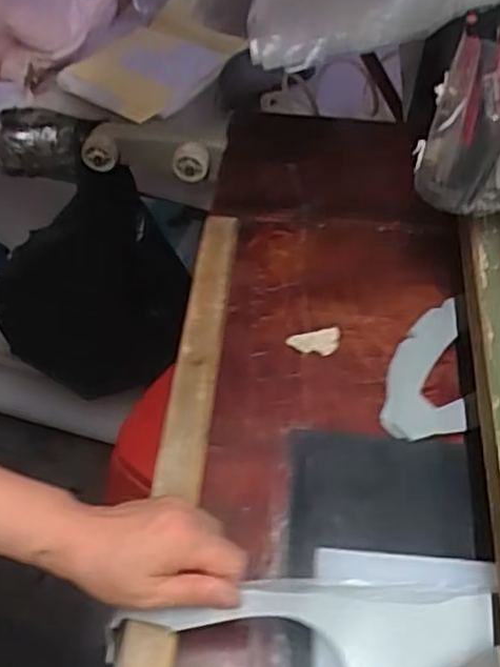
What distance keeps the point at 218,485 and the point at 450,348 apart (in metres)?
0.232

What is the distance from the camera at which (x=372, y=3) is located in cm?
56.3

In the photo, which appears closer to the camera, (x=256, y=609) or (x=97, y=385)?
(x=256, y=609)

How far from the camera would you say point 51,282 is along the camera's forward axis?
1.053 meters

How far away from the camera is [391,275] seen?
66.4 centimetres

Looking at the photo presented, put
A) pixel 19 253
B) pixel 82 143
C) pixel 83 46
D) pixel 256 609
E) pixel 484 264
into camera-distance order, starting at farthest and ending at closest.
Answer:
pixel 83 46, pixel 19 253, pixel 82 143, pixel 484 264, pixel 256 609

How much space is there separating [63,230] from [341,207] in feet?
1.428

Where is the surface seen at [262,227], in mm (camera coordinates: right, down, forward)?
(12, -106, 702)

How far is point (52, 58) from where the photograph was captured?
113.3cm

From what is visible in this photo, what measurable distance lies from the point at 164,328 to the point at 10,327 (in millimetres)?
246

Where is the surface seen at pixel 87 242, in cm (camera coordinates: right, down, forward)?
(-23.0, -12.9, 98.1)

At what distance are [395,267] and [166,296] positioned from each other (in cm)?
47.1

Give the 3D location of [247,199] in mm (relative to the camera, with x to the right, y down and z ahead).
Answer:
(-3, -141, 732)

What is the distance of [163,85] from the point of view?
108.9 centimetres

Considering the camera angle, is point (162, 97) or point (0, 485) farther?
point (162, 97)

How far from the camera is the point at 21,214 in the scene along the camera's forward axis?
1429 mm

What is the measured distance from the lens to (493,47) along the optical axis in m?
0.456

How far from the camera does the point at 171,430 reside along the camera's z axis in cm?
52.1

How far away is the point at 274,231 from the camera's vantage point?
0.699m

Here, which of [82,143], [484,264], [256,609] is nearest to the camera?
[256,609]

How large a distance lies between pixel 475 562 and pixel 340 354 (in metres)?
0.210

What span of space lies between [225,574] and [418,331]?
0.958 feet

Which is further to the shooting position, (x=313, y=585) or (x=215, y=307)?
(x=215, y=307)
